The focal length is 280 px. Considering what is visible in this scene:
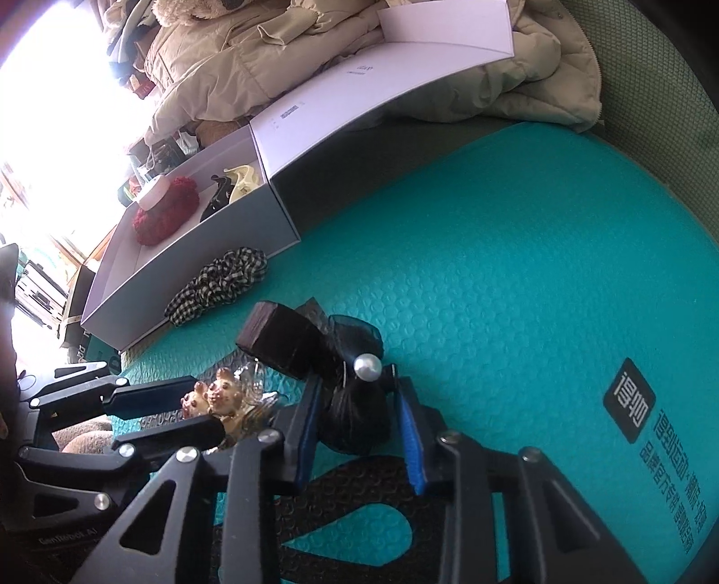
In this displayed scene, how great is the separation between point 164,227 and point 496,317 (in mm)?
357

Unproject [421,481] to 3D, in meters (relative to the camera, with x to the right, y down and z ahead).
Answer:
(0.018, 0.048, 0.065)

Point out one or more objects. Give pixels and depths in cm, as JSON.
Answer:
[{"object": "pearl", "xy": [368, 368], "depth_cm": 10.4}]

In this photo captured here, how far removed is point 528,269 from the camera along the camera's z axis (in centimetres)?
14.7

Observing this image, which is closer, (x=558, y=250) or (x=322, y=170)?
(x=558, y=250)

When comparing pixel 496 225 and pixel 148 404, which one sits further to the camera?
pixel 496 225

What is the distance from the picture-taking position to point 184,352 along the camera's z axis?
180 millimetres

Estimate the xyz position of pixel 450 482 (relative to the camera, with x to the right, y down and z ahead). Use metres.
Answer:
(0.026, 0.048, 0.063)

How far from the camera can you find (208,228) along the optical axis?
0.165m

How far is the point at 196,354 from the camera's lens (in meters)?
0.176

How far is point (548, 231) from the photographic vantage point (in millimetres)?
157

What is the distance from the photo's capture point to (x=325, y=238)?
7.90 inches

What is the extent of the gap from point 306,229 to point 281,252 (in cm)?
2.8

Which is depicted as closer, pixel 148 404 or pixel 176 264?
pixel 148 404

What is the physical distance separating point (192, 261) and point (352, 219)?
12.6 cm

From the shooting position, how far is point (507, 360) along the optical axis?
12.6cm

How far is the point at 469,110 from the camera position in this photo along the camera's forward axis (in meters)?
0.247

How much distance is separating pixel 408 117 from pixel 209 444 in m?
0.385
